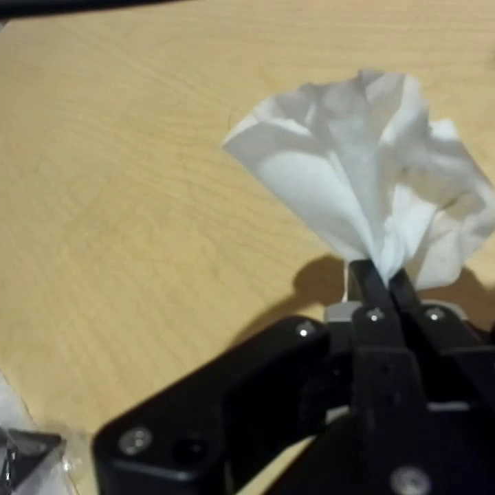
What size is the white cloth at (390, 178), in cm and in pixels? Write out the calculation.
Physical span ≈ 7.6 cm
Edge pixels: (295, 91), (471, 253)
Span in the image = √((471 - 295)² + (253 - 91)²) = 239 px
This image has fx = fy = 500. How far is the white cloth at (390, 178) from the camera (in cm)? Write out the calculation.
Distance = focal length × physical span / span in the image = 500 × 7.6 / 239 = 15.9 cm
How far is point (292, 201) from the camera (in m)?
0.162
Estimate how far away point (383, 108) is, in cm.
16.0
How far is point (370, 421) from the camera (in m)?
0.083
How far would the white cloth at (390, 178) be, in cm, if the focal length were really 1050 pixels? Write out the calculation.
Distance = focal length × physical span / span in the image = 1050 × 7.6 / 239 = 33.4 cm
